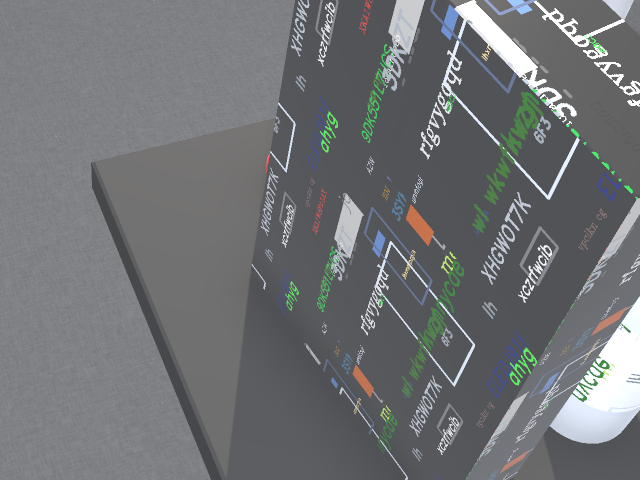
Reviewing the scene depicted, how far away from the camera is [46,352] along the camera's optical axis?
1.375 meters

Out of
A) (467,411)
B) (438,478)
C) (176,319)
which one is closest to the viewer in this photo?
(467,411)

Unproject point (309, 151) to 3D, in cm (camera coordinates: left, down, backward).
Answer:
(0.5, -4.3, -54.6)

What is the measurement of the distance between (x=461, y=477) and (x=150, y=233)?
0.249m

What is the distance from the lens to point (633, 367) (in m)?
0.568

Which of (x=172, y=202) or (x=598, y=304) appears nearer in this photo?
(x=598, y=304)

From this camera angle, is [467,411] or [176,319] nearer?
[467,411]

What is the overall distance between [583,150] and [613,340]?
0.211m

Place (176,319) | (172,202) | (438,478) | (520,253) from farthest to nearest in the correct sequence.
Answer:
(172,202)
(176,319)
(438,478)
(520,253)

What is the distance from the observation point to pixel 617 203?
37.2 cm

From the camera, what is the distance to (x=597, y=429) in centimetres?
62.5

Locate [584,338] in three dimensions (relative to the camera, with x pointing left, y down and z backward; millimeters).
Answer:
(-111, 41, -468)

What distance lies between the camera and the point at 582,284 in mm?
405

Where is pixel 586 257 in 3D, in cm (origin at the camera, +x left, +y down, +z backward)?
(-9.5, 0.6, -39.7)

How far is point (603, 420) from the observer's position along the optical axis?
0.616 m

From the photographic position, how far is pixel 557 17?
1.338 ft

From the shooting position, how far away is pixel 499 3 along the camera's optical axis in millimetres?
408

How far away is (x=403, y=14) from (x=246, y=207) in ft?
0.950

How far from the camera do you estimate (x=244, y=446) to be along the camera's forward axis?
0.608m

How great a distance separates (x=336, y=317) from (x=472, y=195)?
0.174m

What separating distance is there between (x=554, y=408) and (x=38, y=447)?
35.24 inches

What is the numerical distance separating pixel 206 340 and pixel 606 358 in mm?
224
